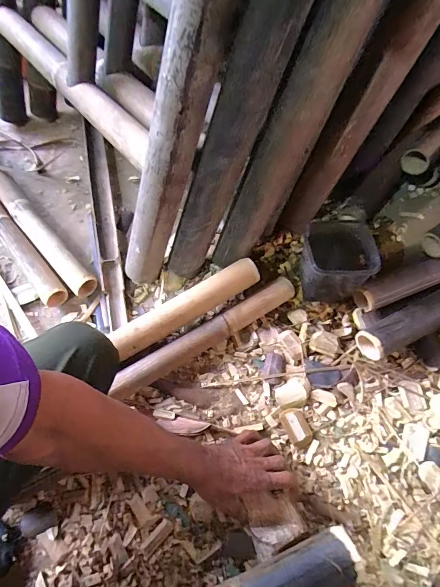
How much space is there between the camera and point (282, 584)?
42.4 centimetres

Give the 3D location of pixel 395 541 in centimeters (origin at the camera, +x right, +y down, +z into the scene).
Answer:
(26.1, 37.1, 52.5)

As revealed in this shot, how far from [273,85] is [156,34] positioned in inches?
10.79

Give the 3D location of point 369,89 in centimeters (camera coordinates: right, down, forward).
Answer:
(22.1, -30.3, 55.3)

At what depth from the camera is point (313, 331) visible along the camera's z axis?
66.8cm

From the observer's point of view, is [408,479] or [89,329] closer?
[89,329]

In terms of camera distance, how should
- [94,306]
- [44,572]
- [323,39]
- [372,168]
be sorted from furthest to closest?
[372,168], [94,306], [44,572], [323,39]

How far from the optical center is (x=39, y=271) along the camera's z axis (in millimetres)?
675

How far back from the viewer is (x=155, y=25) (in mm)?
593

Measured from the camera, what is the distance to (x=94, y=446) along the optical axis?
1.086 ft

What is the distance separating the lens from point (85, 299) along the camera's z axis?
2.290ft

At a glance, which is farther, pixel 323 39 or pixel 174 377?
pixel 174 377

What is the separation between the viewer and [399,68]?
1.738ft

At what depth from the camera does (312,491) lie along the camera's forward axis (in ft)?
1.819

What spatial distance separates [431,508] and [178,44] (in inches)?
28.89

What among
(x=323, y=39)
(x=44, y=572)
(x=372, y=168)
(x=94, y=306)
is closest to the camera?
(x=323, y=39)

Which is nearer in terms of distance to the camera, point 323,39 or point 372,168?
point 323,39

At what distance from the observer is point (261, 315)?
0.662 metres

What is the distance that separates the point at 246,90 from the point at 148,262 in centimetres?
33.0

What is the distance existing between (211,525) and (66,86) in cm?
79.8

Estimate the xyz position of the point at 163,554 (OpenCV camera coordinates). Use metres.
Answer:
(-0.088, 0.400, 0.512)

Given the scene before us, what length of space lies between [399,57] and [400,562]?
0.719m

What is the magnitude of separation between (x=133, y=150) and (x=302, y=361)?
46.3 centimetres
